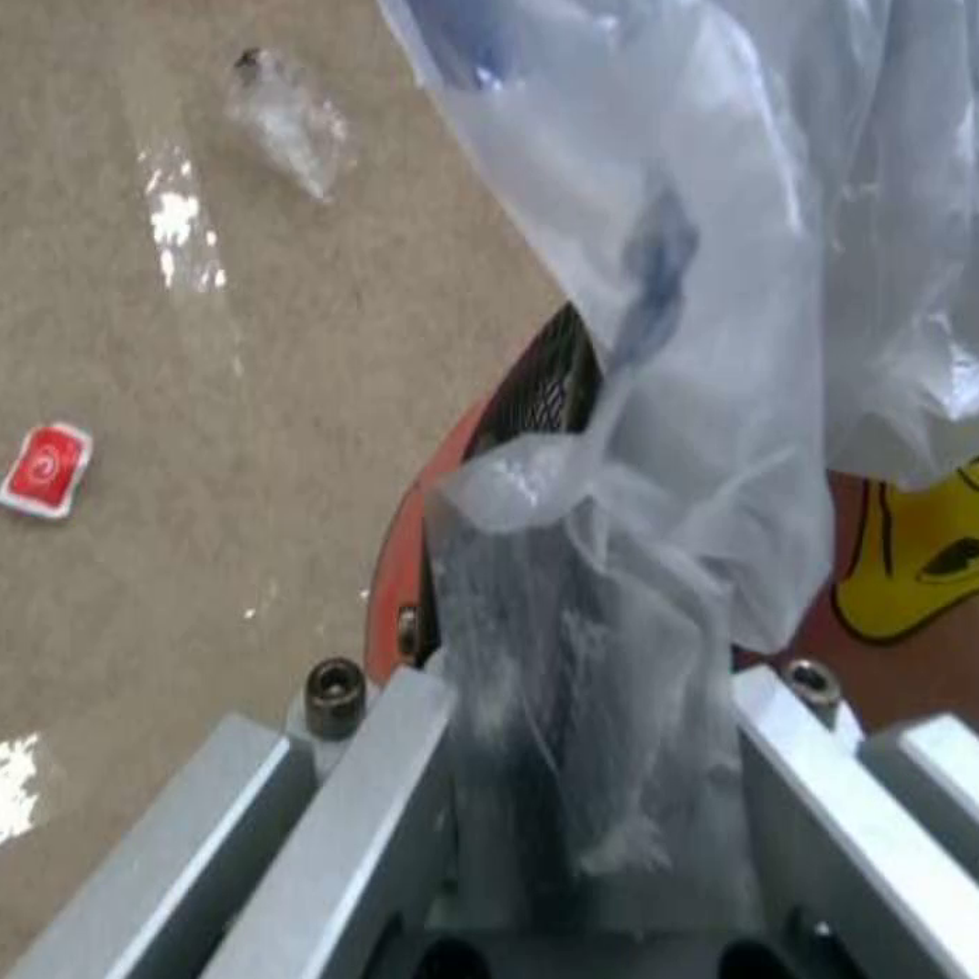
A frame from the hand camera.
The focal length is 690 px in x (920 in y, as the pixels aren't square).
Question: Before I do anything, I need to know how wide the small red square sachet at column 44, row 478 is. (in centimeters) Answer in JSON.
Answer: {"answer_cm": 4.0}

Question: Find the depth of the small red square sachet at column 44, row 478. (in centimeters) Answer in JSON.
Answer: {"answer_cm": 45.5}

